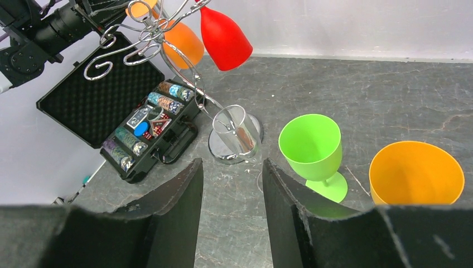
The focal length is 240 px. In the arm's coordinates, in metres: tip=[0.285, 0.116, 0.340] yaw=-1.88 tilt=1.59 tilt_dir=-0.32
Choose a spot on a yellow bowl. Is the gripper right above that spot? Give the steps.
Yellow bowl: at (416, 173)
Going straight down, the gripper lands: below the picture
Offset right in the picture ≈ 0.154 m
Offset up in the picture ≈ 0.072 m
Picture right, in the arm's axes = (cos(yaw), sin(yaw)) = (cos(-1.88), sin(-1.88)) = (-0.304, -0.953)
Picture up, in the arm's axes = (-sin(yaw), cos(yaw)) = (0.953, -0.304)
Move = offset right × picture right + offset up × picture up = 0.154 × (-0.304, -0.953) + 0.072 × (0.953, -0.304) = (0.022, -0.169) m
New position = tip + move = (0.285, 0.116) + (0.022, -0.169) = (0.307, -0.053) m
Distance to move = √(0.022² + (-0.169)²) = 0.170 m
Lined up (within 0.02 m)? 0.170 ≥ 0.02, so no
